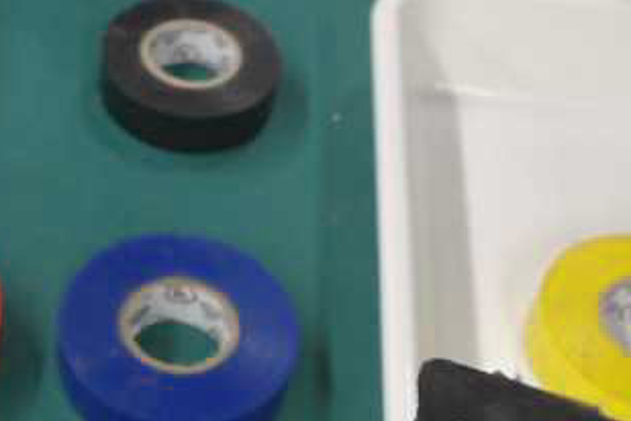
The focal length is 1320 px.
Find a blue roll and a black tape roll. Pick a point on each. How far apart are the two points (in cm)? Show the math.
Blue roll: pixel (160, 407), depth ≈ 38.3 cm
Black tape roll: pixel (190, 64), depth ≈ 49.8 cm
Difference in the image plane ≈ 12.4 cm
Depth difference = 49.8 − 38.3 = 11.5 cm
Total distance = √(difference in the image plane² + depth difference²) = √(12.4² + 11.5²) = 16.9 cm
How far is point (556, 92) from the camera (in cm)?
50.8
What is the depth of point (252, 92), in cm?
46.8
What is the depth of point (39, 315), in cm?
41.9
